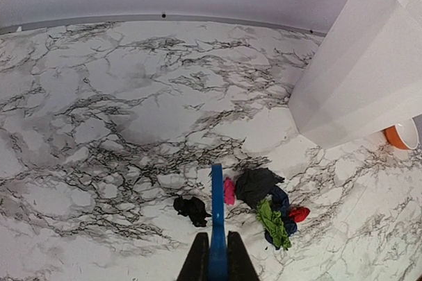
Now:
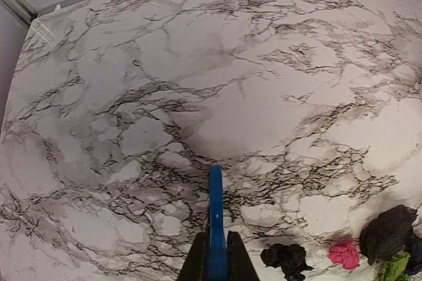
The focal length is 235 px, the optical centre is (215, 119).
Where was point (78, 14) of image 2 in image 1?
[38, 38]
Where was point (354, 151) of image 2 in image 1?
[234, 140]
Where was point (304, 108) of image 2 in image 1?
[198, 113]
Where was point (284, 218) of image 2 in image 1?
[187, 183]
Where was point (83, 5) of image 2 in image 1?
[43, 31]
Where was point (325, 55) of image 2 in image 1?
[215, 79]
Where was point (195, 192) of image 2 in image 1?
[126, 166]
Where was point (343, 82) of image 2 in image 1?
[227, 97]
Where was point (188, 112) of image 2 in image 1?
[121, 114]
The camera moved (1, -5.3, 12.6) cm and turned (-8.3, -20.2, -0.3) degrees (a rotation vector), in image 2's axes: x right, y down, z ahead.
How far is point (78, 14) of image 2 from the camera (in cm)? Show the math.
Same point in image 1: (38, 38)
Lens distortion: too large to triangulate
Estimated depth ≈ 31.5 cm
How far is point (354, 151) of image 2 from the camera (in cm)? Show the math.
Same point in image 1: (234, 140)
Lens distortion: too large to triangulate
Estimated depth ≈ 22.1 cm
